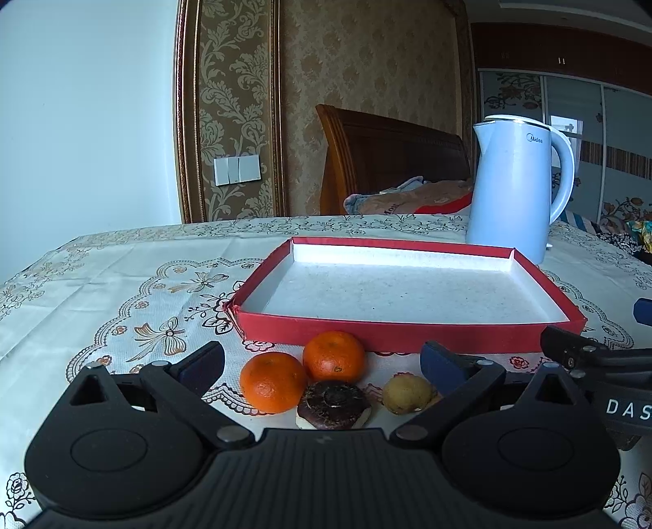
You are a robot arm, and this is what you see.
(1) Taking 21 inches as the threshold, is the spot at pixel (208, 294) beyond it from the camera? Answer yes or no.
Solution: no
(2) distance from camera to the spot at pixel (151, 271)? Answer in inches.
Solution: around 15.7 inches
(3) Calculate the distance from the spot at pixel (247, 74) to the spot at pixel (559, 176). Answer in inches.
Solution: around 135.8 inches
(4) Give me the depth of the spot at pixel (405, 344). Answer in inches.
Solution: around 9.1 inches
(5) Assess if the spot at pixel (386, 256) is at a larger distance from the camera than the spot at pixel (559, 176). Answer yes or no.
Solution: no
(6) Not the pixel distance, the real one: how far is the spot at pixel (555, 116) from the spot at pixel (405, 344)? Answer in inches.
Solution: around 149.1 inches
(7) Is the spot at pixel (555, 116) nearer to the camera than the spot at pixel (247, 74), or the other way round?
Solution: the spot at pixel (247, 74)
(8) Distance from the spot at pixel (208, 294) to the spot at pixel (386, 256)? Answer in inches.
Solution: around 9.0 inches
